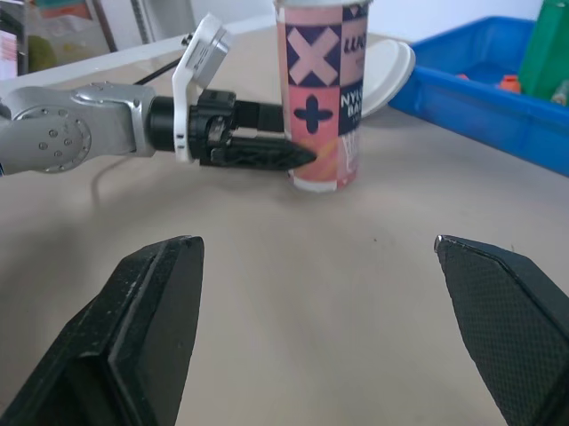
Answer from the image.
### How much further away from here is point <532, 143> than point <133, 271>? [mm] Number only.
238

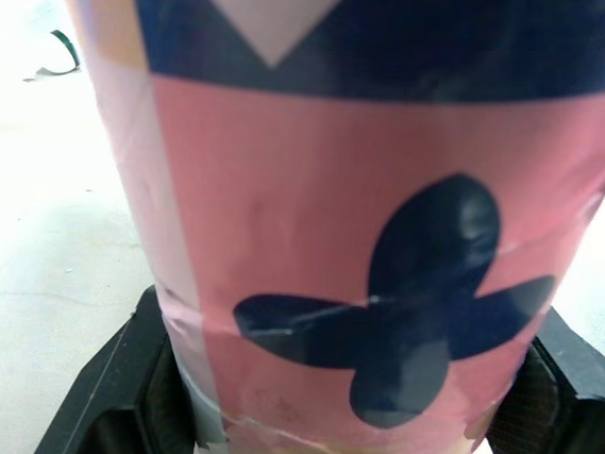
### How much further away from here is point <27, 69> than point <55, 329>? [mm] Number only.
157

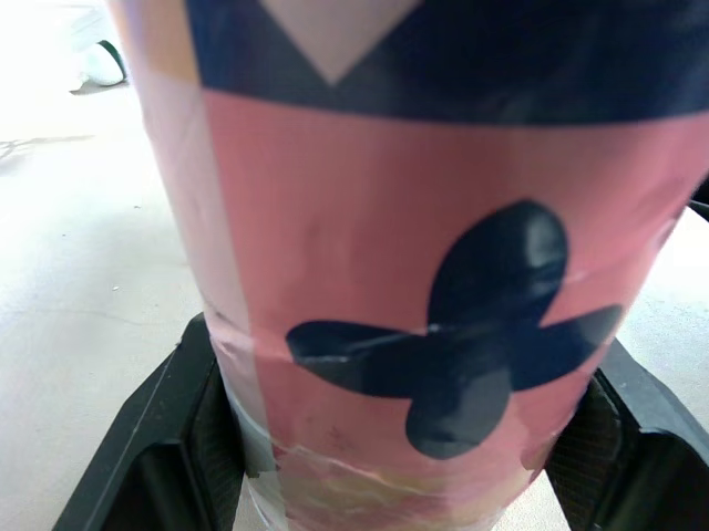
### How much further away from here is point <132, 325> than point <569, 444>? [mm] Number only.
67

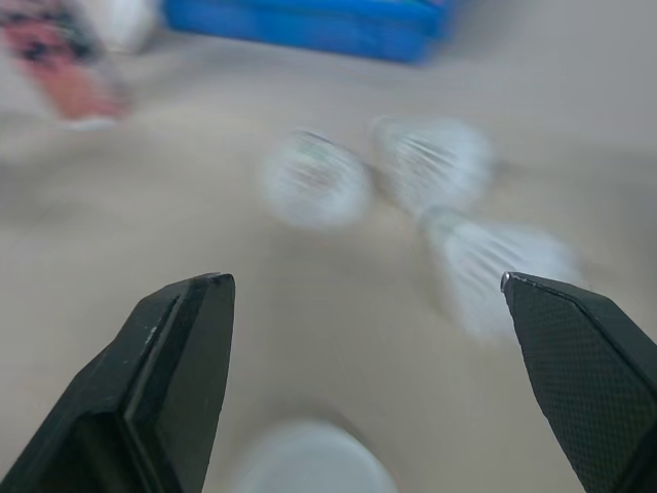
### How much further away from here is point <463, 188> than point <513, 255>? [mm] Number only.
73

